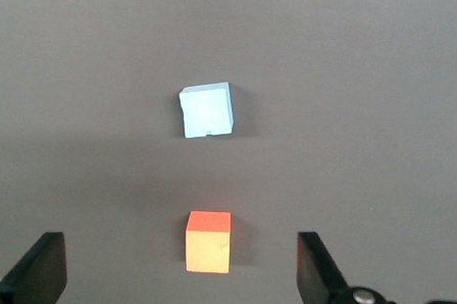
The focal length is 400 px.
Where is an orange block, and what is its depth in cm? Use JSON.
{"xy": [209, 228], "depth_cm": 55.3}
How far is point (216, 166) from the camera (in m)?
0.583
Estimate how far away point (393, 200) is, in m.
0.567
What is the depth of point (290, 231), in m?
0.591
